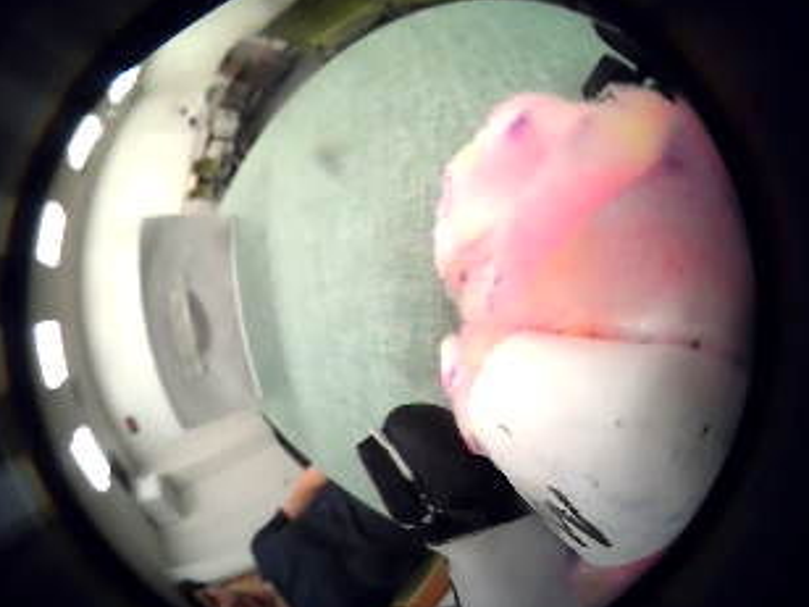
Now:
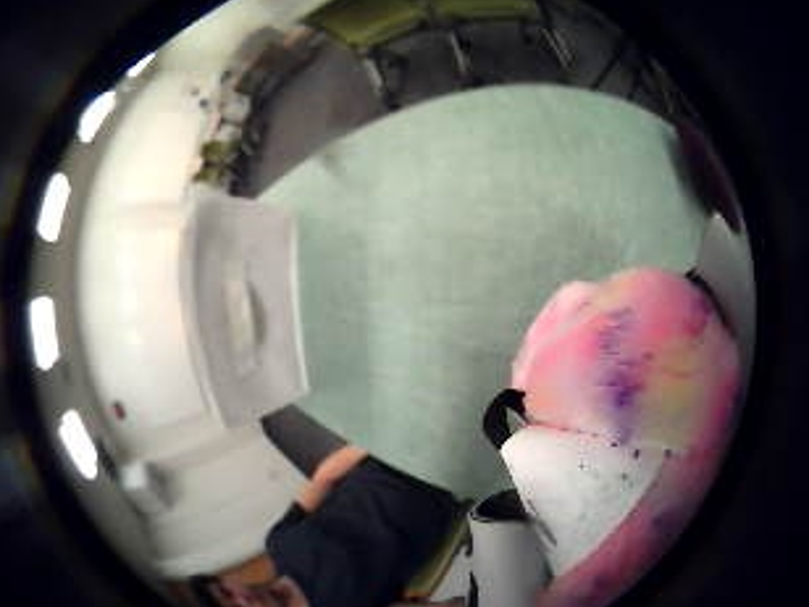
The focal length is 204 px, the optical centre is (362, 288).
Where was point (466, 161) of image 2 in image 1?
[344, 124]
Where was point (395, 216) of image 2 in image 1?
[292, 206]
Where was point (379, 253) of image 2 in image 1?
[284, 248]
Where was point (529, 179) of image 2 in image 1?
[411, 115]
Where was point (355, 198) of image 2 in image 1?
[268, 195]
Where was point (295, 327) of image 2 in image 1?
[240, 331]
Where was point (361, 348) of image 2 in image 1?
[287, 350]
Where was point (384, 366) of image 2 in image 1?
[305, 370]
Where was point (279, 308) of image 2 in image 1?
[222, 313]
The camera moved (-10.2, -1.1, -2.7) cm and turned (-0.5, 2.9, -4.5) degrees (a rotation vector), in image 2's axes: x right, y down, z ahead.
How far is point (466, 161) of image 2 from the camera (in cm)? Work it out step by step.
Match in image 1: (344, 124)
Lens distortion: too large to triangulate
Depth by eye ≈ 15.0 cm
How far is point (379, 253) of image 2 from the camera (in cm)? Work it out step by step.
Match in image 1: (284, 248)
Lens distortion: small
Without the rotation = (284, 248) rotated by (0.5, -2.9, 4.5) degrees = (275, 239)
Shift in x = 275 - 379 = -104 px
Pixels from centre = 275 - 362 = -87 px
Depth = (focal length × move right - pixels from centre × move ahead) / shift = (204 × (-10.2) - (-87) × (-2.7)) / (-104) = (-2080.8 - 234.9) / (-104) = -2315.7 / (-104) = 22.3 cm
